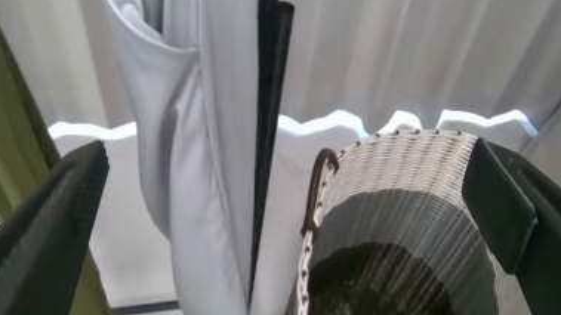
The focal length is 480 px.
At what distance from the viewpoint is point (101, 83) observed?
126.9 centimetres

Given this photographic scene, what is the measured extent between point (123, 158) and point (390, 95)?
0.793m

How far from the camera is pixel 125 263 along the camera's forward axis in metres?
1.091

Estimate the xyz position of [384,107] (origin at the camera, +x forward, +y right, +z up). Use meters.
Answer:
(1.457, 0.305, 0.151)

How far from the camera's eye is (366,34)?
1286 millimetres

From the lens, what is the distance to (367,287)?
41.24 inches

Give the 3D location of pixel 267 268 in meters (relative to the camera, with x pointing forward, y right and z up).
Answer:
(1.128, -0.035, -0.262)

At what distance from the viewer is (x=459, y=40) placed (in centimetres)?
132.1

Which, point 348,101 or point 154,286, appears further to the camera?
point 348,101

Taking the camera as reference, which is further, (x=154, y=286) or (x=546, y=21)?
(x=546, y=21)

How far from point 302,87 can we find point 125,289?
2.369ft

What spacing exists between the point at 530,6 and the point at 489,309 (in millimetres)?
862

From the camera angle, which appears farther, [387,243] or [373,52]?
[373,52]

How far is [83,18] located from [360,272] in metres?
0.875

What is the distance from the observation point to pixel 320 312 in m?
1.009

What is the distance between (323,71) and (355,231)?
541 millimetres

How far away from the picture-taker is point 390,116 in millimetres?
1497

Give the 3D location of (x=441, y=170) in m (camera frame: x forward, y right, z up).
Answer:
(0.906, 0.297, -0.024)

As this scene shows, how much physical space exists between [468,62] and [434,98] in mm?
140

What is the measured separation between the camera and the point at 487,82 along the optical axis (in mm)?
1465

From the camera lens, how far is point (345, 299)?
1.031 metres
